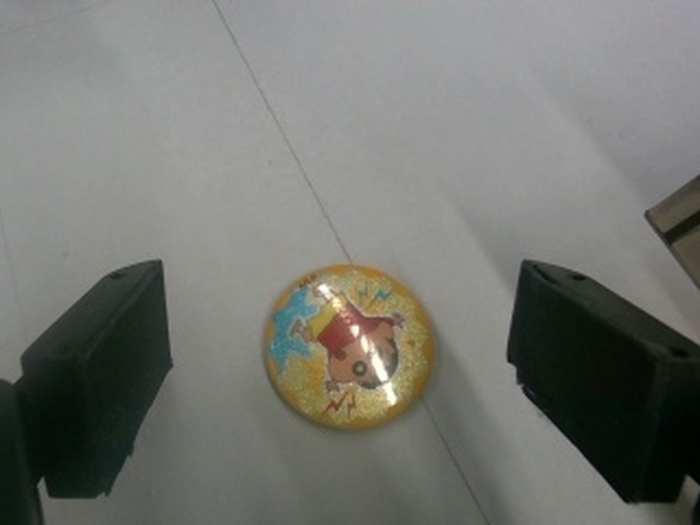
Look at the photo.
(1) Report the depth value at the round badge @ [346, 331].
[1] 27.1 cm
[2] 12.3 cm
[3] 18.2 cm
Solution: [2]
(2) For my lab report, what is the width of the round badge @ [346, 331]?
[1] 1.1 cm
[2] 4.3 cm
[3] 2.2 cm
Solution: [2]
